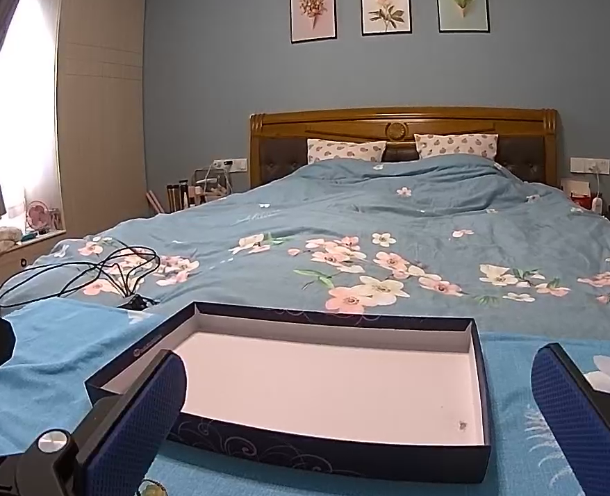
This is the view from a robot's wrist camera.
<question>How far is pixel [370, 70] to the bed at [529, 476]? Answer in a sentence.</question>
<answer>I get 95.3 inches.</answer>
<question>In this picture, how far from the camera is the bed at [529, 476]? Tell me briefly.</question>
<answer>Roughly 8.4 inches.</answer>
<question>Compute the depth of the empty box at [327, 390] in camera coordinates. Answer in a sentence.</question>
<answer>It's 13.5 inches away.</answer>
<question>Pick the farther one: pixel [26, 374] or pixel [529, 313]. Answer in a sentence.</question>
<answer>Pixel [529, 313] is more distant.</answer>
